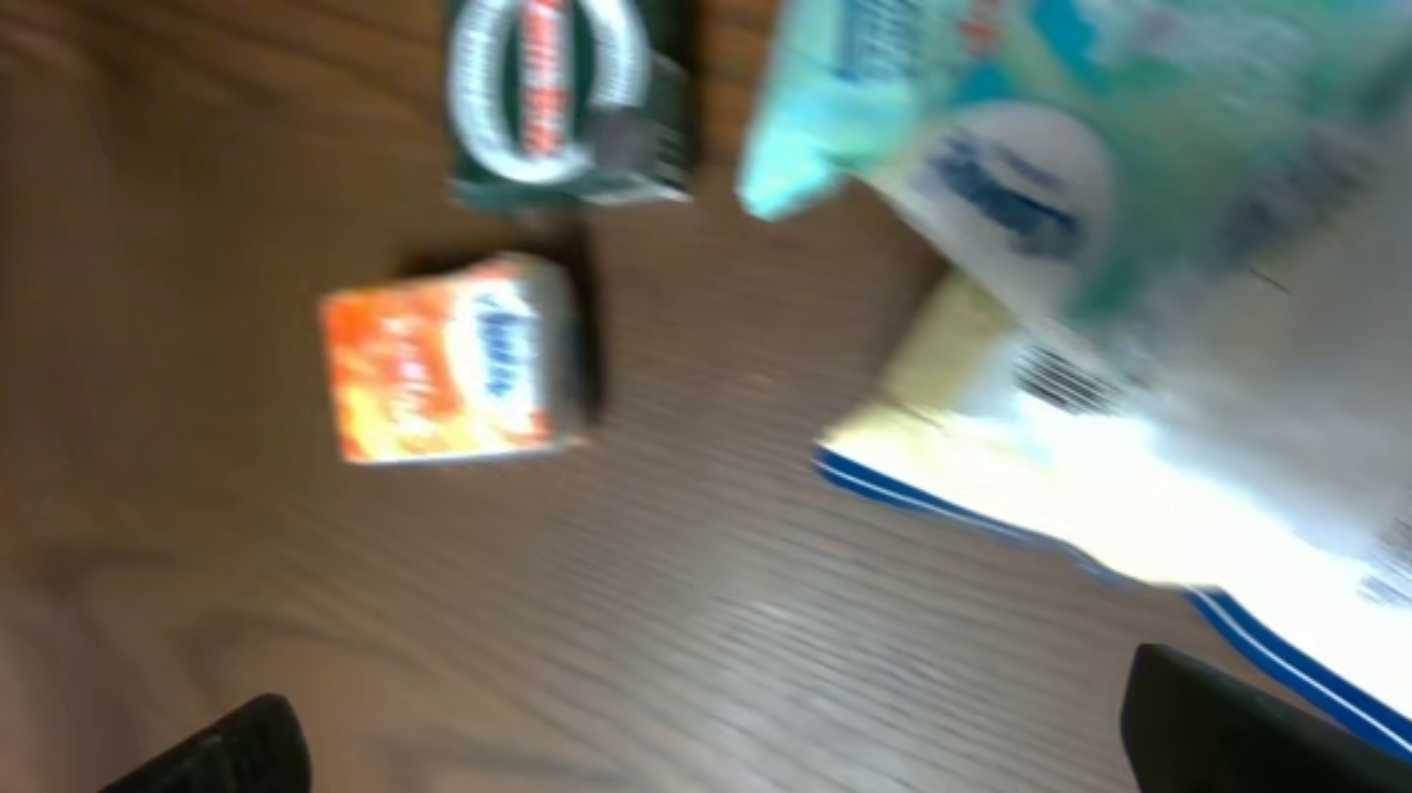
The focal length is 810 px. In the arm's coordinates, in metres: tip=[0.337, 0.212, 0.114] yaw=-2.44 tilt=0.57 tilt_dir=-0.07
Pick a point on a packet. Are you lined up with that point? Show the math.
Packet: at (570, 90)
Spot straight below the gripper: (887, 562)
Error right in the picture ≈ -0.074 m
Error up in the picture ≈ 0.119 m
Picture right, in the arm's axes = (cos(yaw), sin(yaw)) = (cos(-2.44), sin(-2.44)) = (-0.764, -0.645)
Picture up, in the arm's axes = (-sin(yaw), cos(yaw)) = (0.645, -0.764)
Move = error right × picture right + error up × picture up = -0.074 × (-0.764, -0.645) + 0.119 × (0.645, -0.764) = (0.133, -0.043) m
Goal = tip + move = (0.337, 0.212) + (0.133, -0.043) = (0.470, 0.169) m
Length of the move = √(0.133² + (-0.043)²) = 0.140 m
Lined up (within 0.02 m)? 0.140 ≥ 0.02, so no
